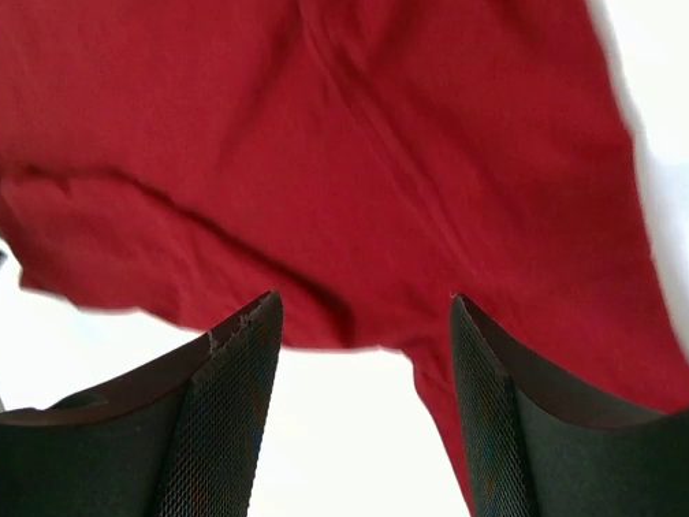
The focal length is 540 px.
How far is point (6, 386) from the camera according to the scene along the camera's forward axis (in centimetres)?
66.5

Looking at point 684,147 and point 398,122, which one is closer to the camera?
point 684,147

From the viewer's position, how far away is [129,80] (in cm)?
34.6

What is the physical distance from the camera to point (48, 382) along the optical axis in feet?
1.926

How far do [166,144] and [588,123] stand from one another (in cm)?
25.4

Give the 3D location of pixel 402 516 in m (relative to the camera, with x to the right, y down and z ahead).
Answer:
(0.037, 0.164, 0.345)

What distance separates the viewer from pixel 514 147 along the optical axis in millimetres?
220

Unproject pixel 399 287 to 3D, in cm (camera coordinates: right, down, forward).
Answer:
(2.9, 1.5, 27.7)

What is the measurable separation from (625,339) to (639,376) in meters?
0.017

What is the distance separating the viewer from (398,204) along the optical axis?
261mm

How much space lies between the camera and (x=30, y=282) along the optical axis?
19.98 inches

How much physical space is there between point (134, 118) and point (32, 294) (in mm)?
274

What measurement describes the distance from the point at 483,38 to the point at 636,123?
0.227ft

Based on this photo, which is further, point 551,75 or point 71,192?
point 71,192

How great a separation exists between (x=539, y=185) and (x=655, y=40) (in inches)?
2.69

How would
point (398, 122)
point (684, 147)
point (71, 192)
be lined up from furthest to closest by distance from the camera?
point (71, 192) → point (398, 122) → point (684, 147)

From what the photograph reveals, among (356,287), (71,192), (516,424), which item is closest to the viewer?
(516,424)

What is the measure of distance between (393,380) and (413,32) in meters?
0.187

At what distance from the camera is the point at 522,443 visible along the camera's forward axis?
0.227ft

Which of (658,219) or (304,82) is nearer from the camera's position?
(658,219)

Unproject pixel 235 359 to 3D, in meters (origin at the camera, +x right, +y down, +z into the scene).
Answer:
(-0.021, 0.019, 0.107)

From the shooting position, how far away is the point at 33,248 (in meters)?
0.478

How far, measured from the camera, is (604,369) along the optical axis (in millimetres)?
232
